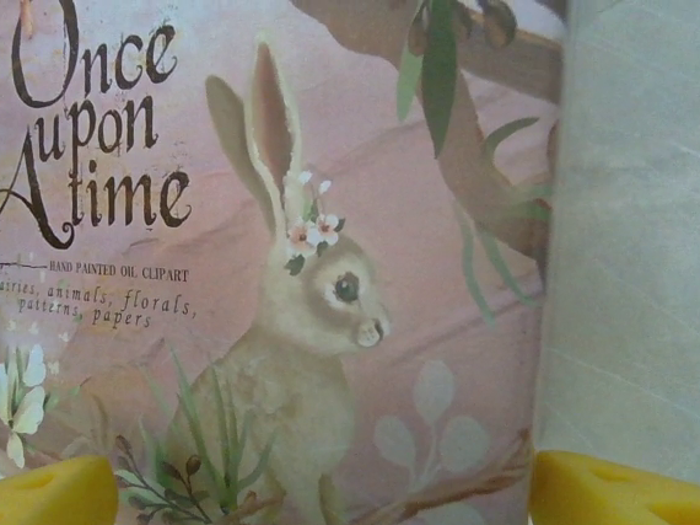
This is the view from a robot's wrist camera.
The hand-frame displacement from the fingertips to the beige rabbit near (294, 344) is 0.5 cm to the left, 2.9 cm up and 0.2 cm forward.
